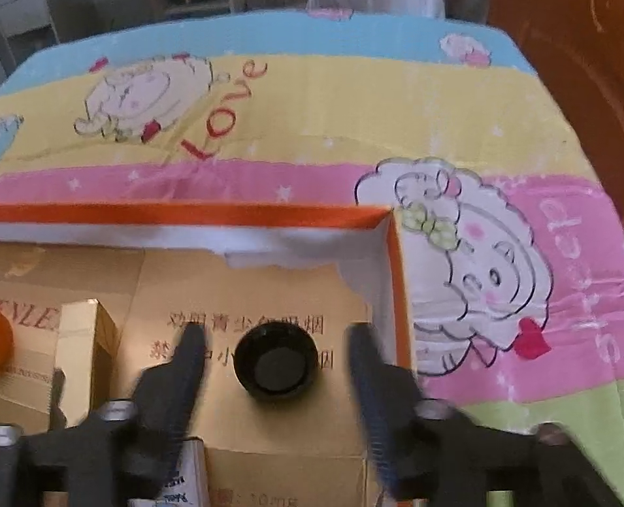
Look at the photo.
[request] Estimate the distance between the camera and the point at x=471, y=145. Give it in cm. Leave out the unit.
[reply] 22.8
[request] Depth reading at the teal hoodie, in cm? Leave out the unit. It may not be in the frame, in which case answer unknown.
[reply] unknown
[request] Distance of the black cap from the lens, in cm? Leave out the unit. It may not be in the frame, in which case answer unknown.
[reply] 14.1
